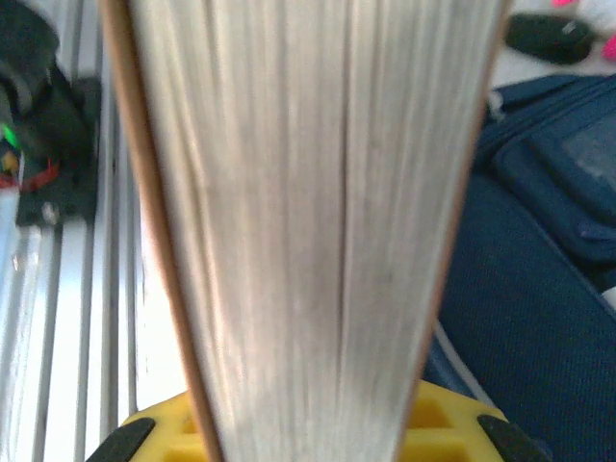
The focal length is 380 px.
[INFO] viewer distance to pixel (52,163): 14 in
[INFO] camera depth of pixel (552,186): 11 in
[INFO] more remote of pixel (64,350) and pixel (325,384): pixel (64,350)
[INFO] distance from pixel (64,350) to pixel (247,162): 13 in
